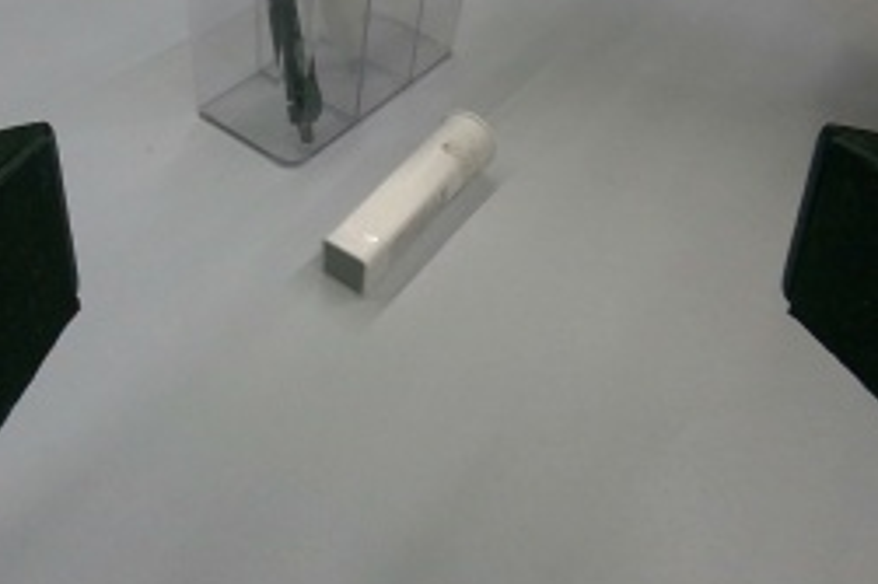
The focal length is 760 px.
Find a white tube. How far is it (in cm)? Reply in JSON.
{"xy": [439, 169], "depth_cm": 28.7}
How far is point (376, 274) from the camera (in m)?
0.266
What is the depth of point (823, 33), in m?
0.435
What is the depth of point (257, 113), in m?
0.307
